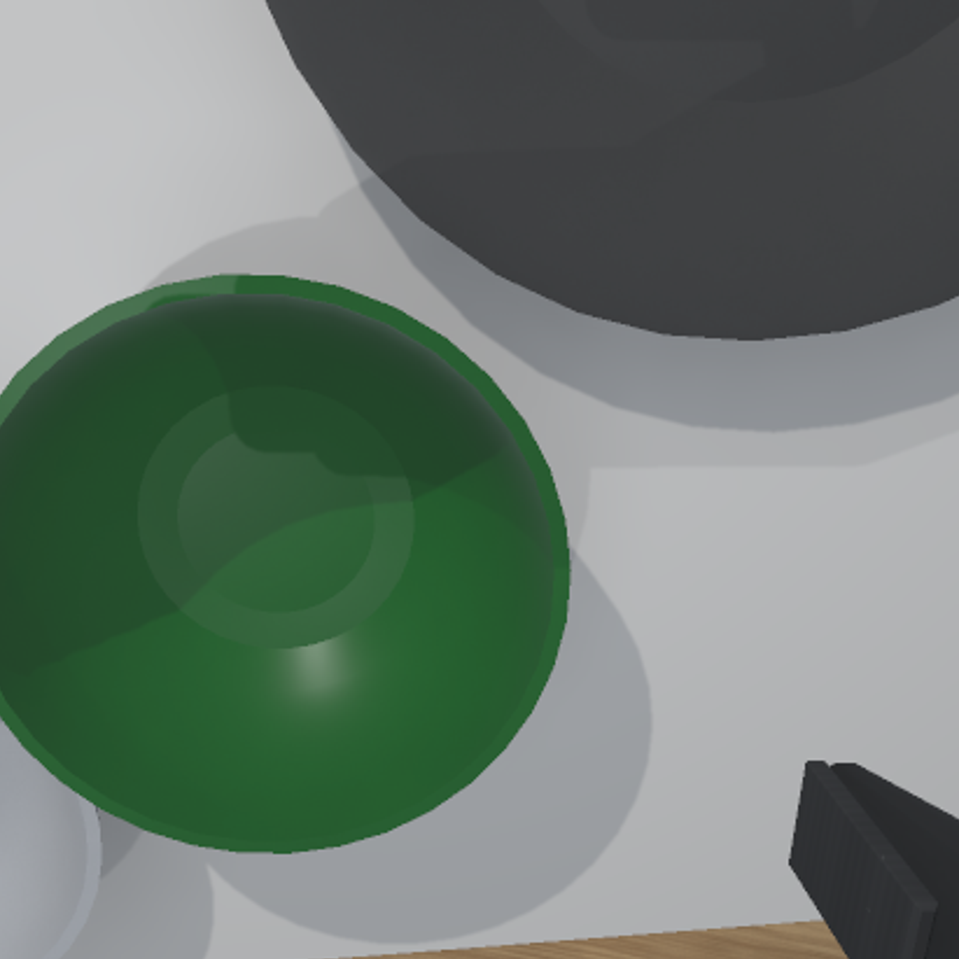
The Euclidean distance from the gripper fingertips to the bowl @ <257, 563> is thirteen centimetres.
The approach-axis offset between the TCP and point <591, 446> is thirteen centimetres.
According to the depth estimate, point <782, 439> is twenty-two centimetres from the camera.
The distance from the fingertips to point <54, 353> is ten centimetres.
